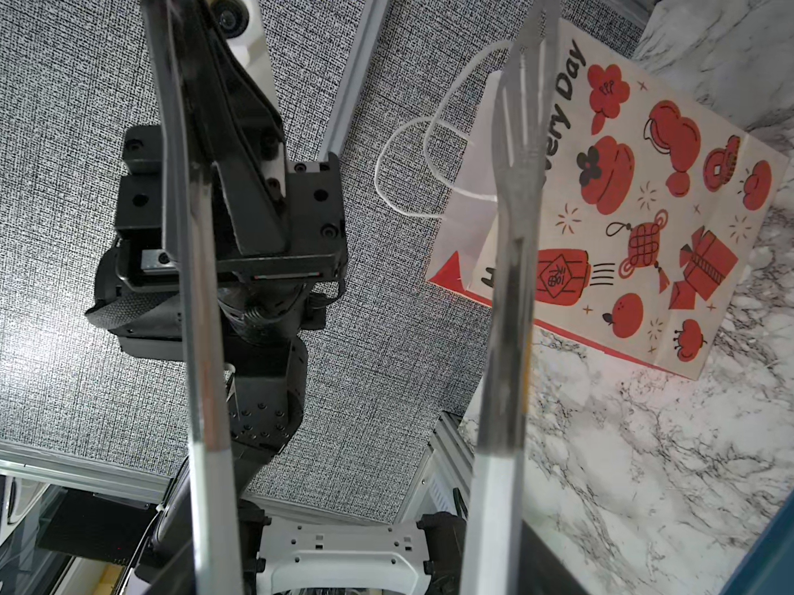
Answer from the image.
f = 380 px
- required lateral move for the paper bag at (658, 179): right
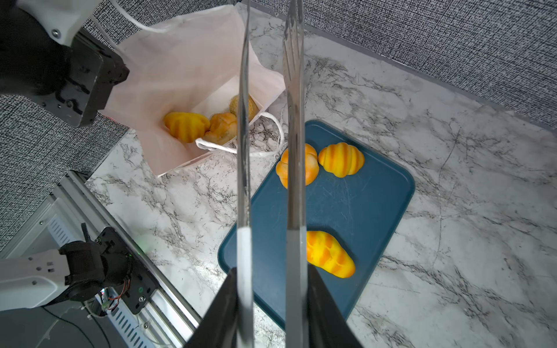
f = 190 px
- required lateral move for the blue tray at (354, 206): right
